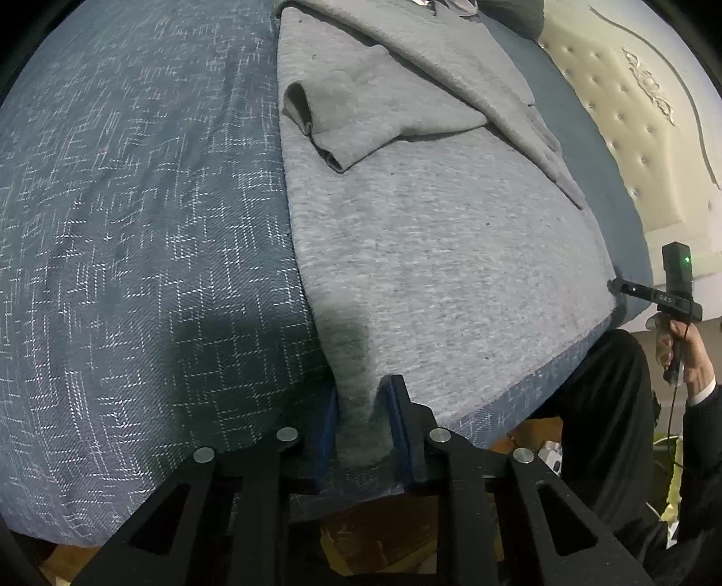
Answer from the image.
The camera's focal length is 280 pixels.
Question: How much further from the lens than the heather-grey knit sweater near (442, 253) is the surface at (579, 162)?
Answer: approximately 0.282 metres

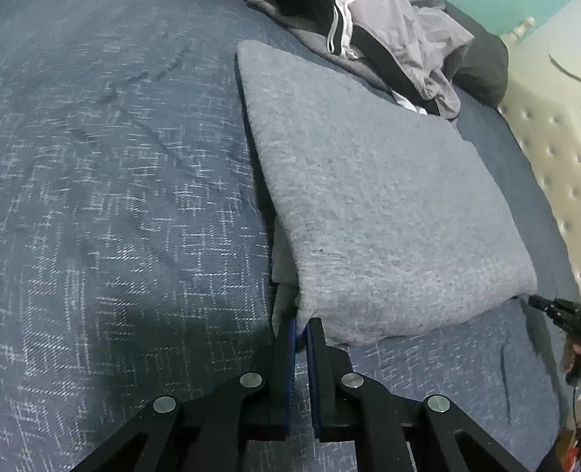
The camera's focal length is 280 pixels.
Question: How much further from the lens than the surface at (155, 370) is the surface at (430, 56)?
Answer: approximately 0.311 metres

